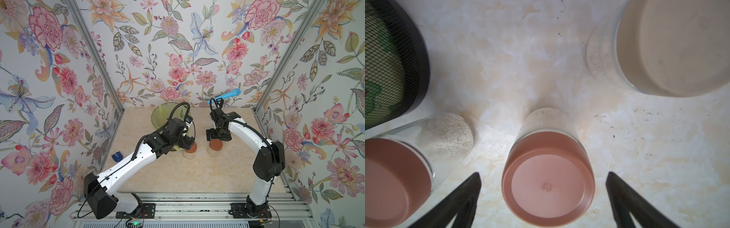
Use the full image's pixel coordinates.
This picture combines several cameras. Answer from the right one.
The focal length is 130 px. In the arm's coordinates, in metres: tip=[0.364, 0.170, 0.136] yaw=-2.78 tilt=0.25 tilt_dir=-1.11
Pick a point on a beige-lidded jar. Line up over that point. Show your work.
Beige-lidded jar: pixel (673, 45)
Spot straight below the gripper: (544, 171)
Offset right in the image ≈ 0.081 m
Offset up in the image ≈ 0.090 m
Image right, in the arm's axes = (cos(yaw), sin(yaw)) = (cos(-2.78), sin(-2.78)) = (-0.935, -0.354)
Image up, in the arm's axes = (-sin(yaw), cos(yaw)) = (0.354, -0.935)
Move = offset right × image right + offset up × image up = 0.081 × (-0.935, -0.354) + 0.090 × (0.354, -0.935) = (-0.044, -0.113) m
New position = tip + move = (0.364, 0.170) + (-0.044, -0.113) = (0.320, 0.057) m
Distance to move = √((-0.044)² + (-0.113)²) = 0.121 m
Lined up before moving (within 0.02 m)? 0.121 ≥ 0.02, so no
